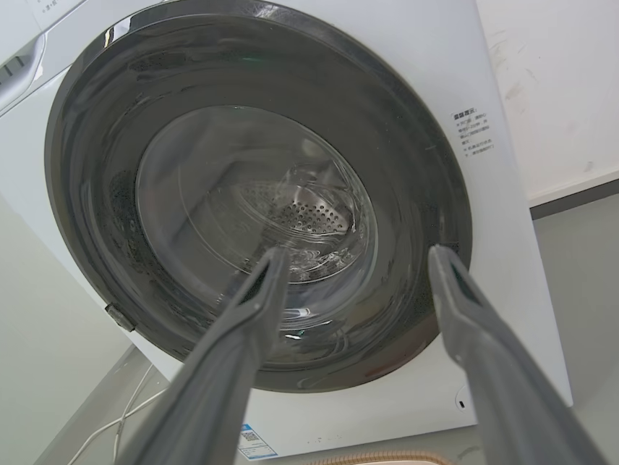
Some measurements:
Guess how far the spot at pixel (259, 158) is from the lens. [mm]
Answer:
446 mm.
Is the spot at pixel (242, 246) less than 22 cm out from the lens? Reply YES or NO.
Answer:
NO
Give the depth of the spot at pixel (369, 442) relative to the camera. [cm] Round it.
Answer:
The depth is 63 cm.
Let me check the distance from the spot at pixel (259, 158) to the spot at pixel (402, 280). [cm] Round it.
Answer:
My estimate is 23 cm.
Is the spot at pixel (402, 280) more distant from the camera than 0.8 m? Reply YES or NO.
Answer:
NO
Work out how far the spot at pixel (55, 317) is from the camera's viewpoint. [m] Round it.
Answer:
Depth: 1.26 m.
